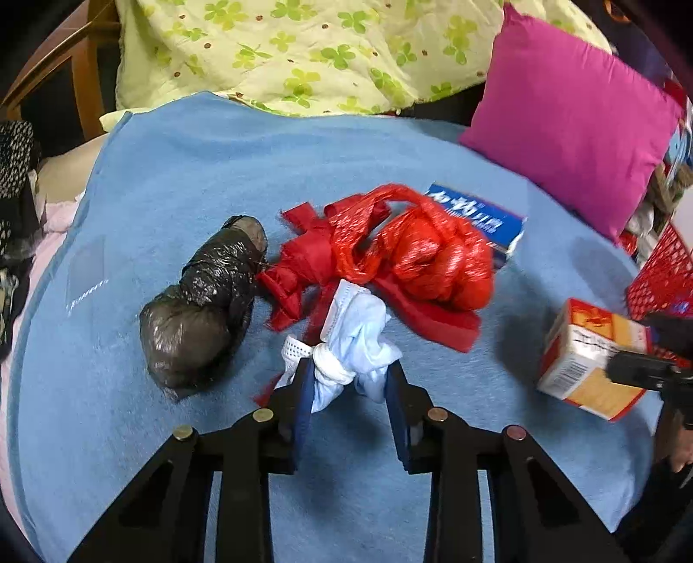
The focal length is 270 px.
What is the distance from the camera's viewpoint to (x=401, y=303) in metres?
0.166

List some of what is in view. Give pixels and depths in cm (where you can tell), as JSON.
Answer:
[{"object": "blue blanket", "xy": [182, 173], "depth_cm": 28.6}, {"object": "pink pillow", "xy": [568, 113]}, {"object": "knotted mask", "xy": [355, 342], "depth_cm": 11.1}]

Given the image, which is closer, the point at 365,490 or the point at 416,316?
the point at 365,490

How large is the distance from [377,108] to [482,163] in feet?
1.319

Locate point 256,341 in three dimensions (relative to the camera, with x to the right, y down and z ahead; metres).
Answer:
(-0.056, 0.027, 0.157)

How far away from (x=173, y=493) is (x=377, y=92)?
33.26 inches

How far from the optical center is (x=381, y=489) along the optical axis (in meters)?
0.109

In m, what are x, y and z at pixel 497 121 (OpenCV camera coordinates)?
(0.271, -0.314, 0.339)

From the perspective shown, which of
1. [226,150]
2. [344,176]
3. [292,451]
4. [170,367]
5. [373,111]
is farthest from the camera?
[373,111]

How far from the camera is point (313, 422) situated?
129mm

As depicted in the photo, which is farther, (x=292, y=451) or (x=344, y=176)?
(x=344, y=176)

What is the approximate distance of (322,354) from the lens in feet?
0.381

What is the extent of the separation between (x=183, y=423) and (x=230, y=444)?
0.279 feet

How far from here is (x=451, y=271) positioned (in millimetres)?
145

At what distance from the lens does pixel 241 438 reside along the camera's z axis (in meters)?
0.066

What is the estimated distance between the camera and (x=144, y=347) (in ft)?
0.350

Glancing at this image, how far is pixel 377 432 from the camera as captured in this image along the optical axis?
5.01 inches

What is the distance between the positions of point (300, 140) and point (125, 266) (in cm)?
29.7
